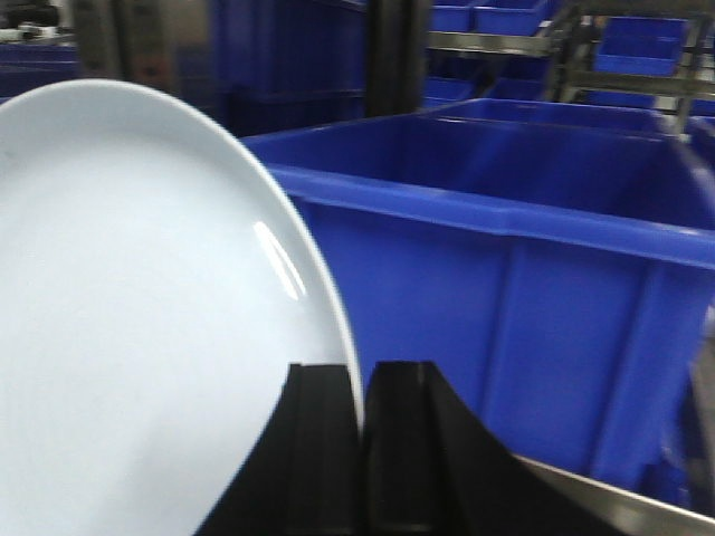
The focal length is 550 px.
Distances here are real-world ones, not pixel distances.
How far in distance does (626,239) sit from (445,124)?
1.891 feet

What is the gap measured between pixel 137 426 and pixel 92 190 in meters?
0.073

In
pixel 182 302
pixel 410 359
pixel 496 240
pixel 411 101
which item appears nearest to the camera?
pixel 182 302

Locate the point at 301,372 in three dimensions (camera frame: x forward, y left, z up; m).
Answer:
(0.110, 0.011, -0.024)

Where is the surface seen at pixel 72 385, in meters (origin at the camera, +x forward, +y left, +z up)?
(0.174, 0.089, -0.042)

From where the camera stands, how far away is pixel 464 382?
339 mm

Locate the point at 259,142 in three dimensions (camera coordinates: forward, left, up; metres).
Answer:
(0.482, 0.085, 0.094)

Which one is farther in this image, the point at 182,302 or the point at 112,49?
the point at 112,49

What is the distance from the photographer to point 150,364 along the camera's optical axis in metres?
0.163

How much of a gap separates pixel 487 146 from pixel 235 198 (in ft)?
2.286

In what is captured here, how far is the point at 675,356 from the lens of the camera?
288 millimetres

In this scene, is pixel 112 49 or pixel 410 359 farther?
pixel 112 49

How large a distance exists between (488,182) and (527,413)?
0.530m

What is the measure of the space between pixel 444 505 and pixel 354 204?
0.255 metres

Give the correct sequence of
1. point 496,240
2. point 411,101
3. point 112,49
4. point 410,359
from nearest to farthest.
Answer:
point 496,240
point 410,359
point 112,49
point 411,101

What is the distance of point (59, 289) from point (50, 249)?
1.3cm

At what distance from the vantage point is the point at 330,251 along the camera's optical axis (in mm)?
359

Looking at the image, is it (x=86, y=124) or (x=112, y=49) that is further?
(x=112, y=49)

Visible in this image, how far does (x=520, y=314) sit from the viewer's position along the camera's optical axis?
1.001 feet

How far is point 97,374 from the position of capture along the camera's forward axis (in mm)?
170

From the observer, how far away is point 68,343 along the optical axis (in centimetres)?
17.4

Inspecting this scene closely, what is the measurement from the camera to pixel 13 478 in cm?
17.4

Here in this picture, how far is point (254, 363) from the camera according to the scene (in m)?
0.151
